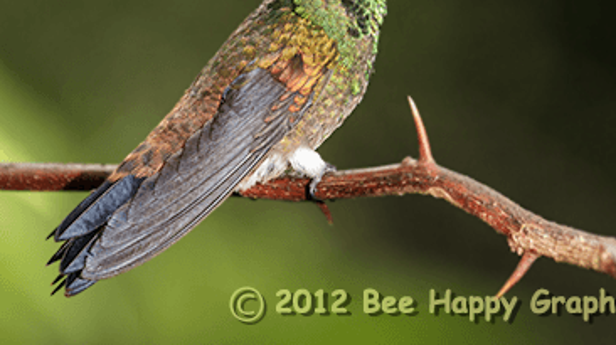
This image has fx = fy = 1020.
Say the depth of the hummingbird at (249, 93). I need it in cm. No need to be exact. 17 centimetres
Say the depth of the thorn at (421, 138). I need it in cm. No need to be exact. 15 centimetres
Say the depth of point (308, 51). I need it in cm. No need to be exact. 18 centimetres
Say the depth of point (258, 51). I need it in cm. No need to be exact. 18 centimetres
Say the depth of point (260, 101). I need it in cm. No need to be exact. 17 centimetres
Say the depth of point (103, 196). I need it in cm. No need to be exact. 15 centimetres
